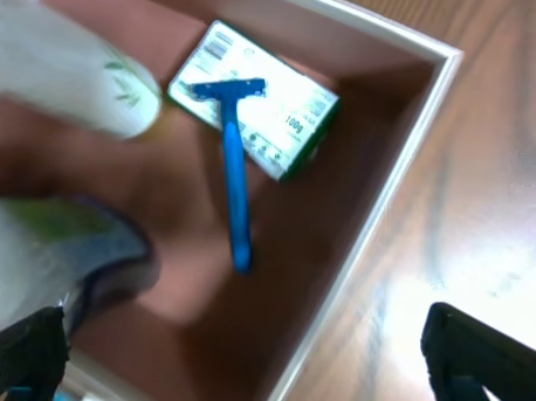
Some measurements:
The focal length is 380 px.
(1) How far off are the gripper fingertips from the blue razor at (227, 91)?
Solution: The gap is 151mm.
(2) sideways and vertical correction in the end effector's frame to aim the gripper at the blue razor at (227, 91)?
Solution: Move the gripper 4mm left and 28mm up.
